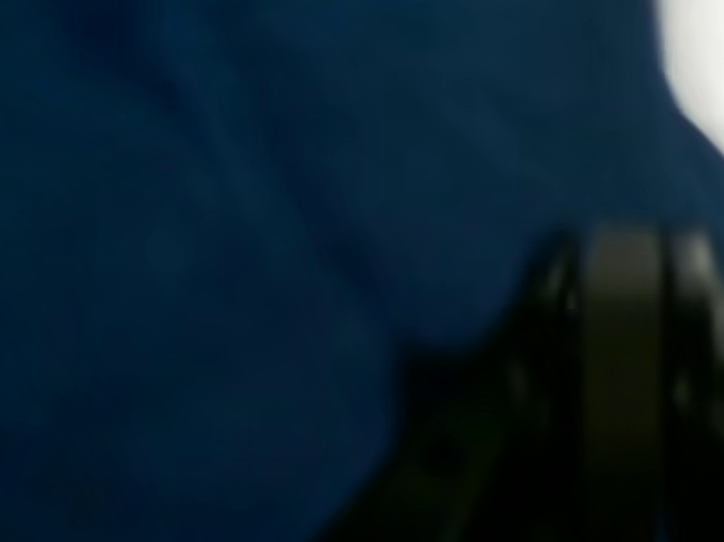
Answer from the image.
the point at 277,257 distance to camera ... 15 centimeters
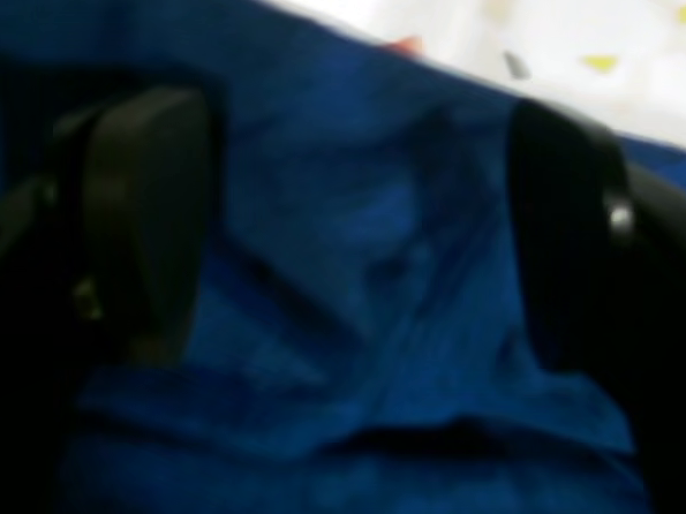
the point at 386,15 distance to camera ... 13 centimeters
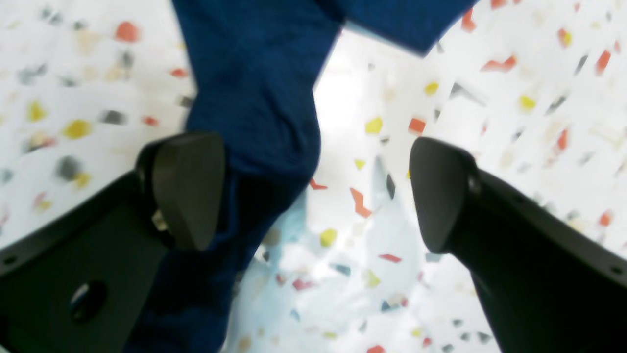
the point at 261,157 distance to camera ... 12 centimeters
